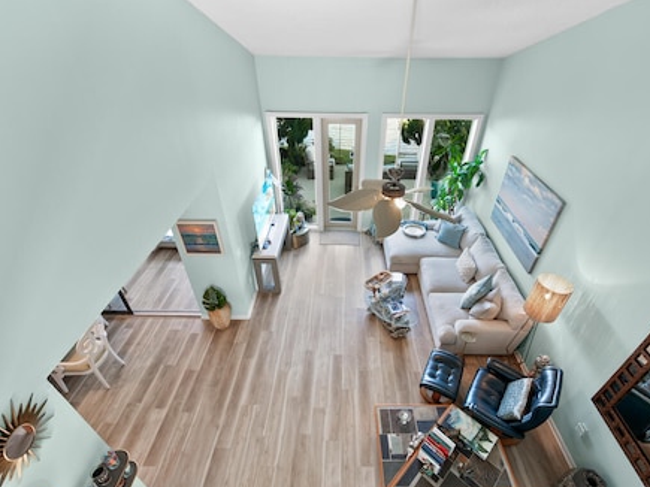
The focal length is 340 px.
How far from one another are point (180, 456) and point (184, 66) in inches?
138

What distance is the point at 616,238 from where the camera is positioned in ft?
8.69

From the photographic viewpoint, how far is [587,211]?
120 inches

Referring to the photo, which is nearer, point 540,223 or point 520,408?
point 520,408

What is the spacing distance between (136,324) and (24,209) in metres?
3.80

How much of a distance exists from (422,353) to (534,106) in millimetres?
3372

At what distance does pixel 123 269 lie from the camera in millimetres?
2202

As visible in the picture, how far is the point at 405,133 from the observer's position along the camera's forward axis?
601 centimetres

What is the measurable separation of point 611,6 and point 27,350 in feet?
15.1

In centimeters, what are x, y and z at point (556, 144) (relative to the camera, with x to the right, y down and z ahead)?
(255, -107, 363)

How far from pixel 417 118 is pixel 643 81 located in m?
3.32

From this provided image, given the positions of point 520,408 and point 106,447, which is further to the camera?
point 520,408

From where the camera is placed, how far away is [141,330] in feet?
15.5

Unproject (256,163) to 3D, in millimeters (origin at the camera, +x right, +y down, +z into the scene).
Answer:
(-1011, -1184, 5359)

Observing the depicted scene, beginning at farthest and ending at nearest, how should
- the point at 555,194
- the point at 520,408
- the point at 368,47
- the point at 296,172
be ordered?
1. the point at 296,172
2. the point at 368,47
3. the point at 555,194
4. the point at 520,408

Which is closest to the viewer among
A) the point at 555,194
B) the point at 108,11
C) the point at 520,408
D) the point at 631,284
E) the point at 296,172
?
the point at 108,11

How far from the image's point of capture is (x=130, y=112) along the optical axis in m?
2.18

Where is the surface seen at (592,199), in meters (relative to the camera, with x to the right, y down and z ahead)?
(2.47, -0.39, 2.99)

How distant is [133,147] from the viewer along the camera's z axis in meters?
2.23

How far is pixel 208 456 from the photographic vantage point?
3.26 m

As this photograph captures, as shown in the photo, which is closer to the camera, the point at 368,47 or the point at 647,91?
the point at 647,91

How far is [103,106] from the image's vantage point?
6.36 feet

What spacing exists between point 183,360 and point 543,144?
5059 millimetres
